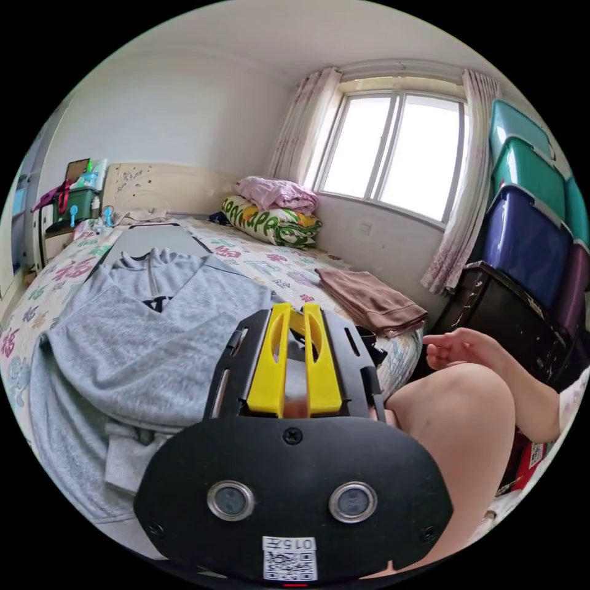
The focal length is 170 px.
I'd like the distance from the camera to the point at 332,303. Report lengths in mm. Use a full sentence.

The point at 332,303 is at a depth of 632 mm.

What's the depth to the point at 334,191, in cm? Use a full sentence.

The distance between the lens and the point at 334,191 is 176 cm.

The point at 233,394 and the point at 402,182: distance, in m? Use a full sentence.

In the real scene, the point at 233,394 and the point at 402,182 are separated by 1.89 m, point to point.

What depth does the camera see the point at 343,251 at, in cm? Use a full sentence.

In this image, the depth of the point at 343,251 is roughly 153 cm.

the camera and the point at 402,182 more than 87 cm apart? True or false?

True.

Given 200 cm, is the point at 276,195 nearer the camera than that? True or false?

True.

